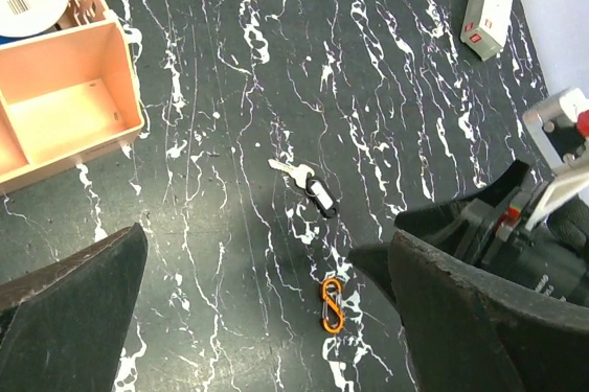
Question: The organizer seen at (41, 105) stays where it is. Does the tiny orange S-shaped clip need to be moved left or right to reach it?
(a) left
(b) right
Answer: a

Question: camera frame: the location of the tiny orange S-shaped clip seen at (332, 287) relative to the key seen at (299, 173), as left/right, up/down, forward/back distances?
(a) 1 in to the right, 5 in down, 0 in back
(b) 1 in to the right, 5 in up, 0 in back
(c) 1 in to the left, 5 in up, 0 in back
(d) 1 in to the left, 5 in down, 0 in back
Answer: a

Question: Take the tiny orange S-shaped clip as the reference point: in the frame, is the organizer seen at (41, 105) up or down from it?
(a) up
(b) down
Answer: a

Question: Is 3 in forward too short, in the sense that the gripper's fingertips would stop short of the organizer seen at (41, 105)?
(a) Yes
(b) No
Answer: a

